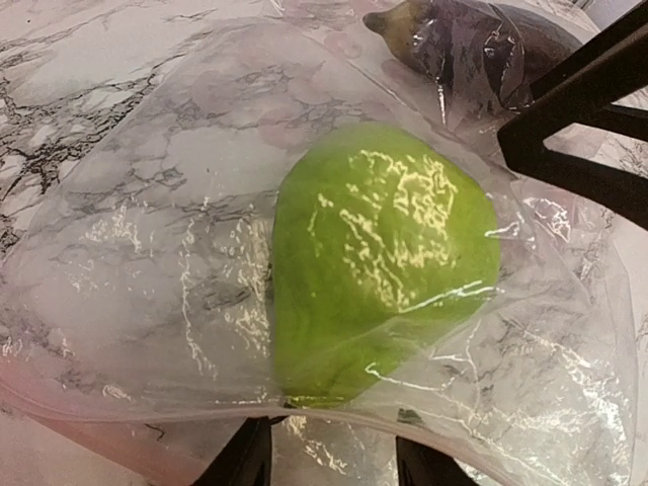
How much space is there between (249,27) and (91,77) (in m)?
0.102

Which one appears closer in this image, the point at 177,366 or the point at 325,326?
the point at 325,326

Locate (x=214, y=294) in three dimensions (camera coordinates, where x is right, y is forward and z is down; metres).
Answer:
(-0.045, 0.126, 0.017)

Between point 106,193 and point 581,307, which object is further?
point 581,307

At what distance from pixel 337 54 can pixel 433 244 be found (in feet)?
0.511

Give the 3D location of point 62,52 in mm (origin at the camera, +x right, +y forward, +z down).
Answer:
(-175, 150, -129)

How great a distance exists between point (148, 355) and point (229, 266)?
0.048 metres

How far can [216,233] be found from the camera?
5.29 inches

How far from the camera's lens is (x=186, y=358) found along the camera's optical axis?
0.115 meters

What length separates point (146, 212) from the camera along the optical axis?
0.428 feet

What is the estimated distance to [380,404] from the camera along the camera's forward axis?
0.409ft

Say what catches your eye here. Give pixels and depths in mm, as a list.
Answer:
- green fruit [380, 253]: 88 mm
- bag [143, 253]: 125 mm

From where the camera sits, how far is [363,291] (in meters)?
0.088

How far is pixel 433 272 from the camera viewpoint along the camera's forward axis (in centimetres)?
8.9

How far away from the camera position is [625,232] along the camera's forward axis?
0.658 ft

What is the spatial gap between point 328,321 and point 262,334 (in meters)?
0.043

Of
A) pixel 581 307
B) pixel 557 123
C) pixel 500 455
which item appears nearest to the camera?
pixel 557 123

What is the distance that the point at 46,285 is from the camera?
0.110m
